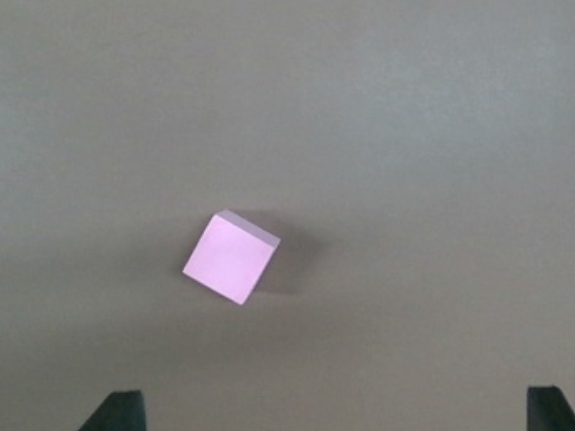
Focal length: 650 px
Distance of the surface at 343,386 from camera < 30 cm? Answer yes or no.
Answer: no
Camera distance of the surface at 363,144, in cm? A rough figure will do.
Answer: Its depth is about 64 cm.
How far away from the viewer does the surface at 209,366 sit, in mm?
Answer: The surface at 209,366 sits about 675 mm away.
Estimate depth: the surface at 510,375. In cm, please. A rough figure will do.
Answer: Roughly 65 cm.
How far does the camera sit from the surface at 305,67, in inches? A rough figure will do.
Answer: It's about 25 in away.
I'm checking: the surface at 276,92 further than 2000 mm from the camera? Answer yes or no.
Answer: no
